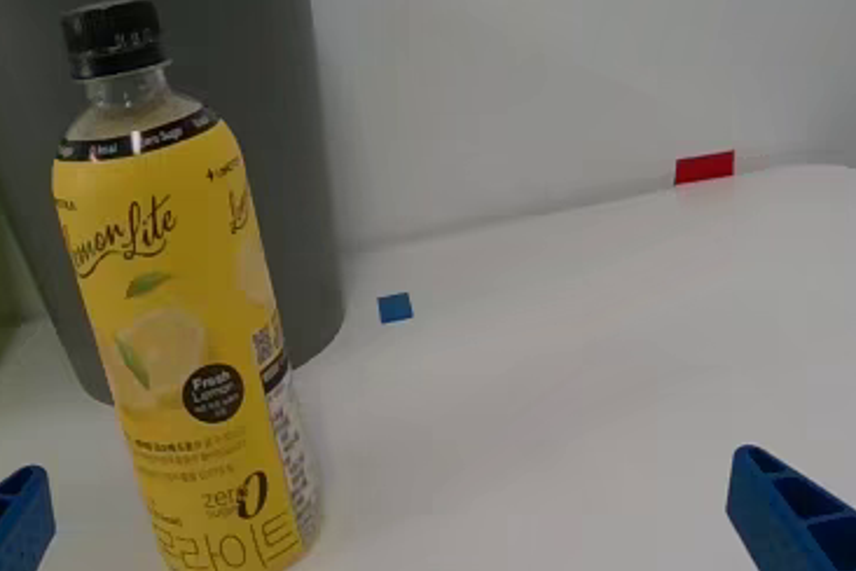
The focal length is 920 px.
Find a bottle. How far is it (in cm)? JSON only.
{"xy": [160, 223], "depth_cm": 28.4}
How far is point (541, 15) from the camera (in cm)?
60.3
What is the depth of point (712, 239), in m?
0.558
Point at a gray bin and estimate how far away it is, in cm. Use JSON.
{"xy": [237, 19], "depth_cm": 41.7}
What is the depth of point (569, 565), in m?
0.316
